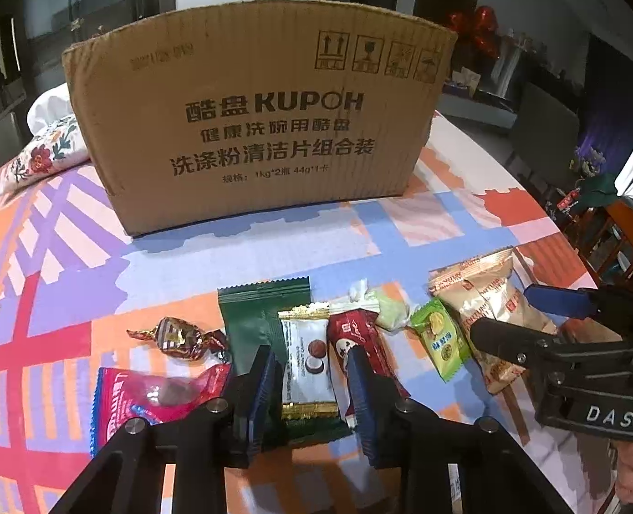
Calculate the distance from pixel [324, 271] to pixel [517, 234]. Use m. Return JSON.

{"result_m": 0.209}

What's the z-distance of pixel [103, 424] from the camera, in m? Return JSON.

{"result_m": 0.084}

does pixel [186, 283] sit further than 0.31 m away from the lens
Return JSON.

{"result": false}

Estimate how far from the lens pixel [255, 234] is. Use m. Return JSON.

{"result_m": 0.196}

